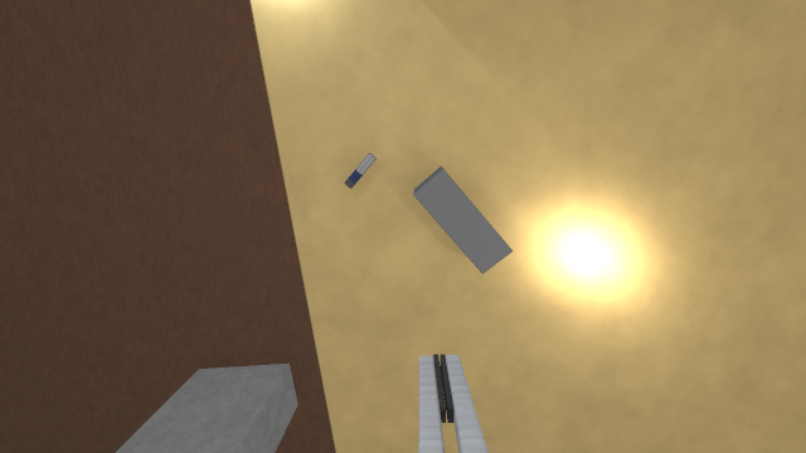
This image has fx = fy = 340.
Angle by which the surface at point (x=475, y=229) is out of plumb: 90°
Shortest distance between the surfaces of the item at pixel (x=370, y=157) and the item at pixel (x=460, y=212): 2.1 inches
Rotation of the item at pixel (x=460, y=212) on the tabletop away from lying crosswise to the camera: 49°
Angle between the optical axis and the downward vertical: 14°
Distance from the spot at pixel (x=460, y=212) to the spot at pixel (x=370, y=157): 4.5 inches
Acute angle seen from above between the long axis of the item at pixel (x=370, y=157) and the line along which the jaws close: 46°
